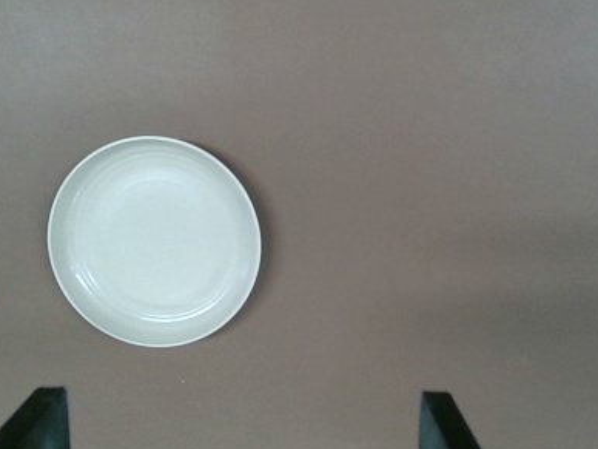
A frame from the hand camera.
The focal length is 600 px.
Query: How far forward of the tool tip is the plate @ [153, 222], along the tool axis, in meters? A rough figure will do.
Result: 0.40 m.
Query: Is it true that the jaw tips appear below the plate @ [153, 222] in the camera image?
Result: Yes.
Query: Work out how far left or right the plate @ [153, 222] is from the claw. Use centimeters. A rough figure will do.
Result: Something like 11 cm left.
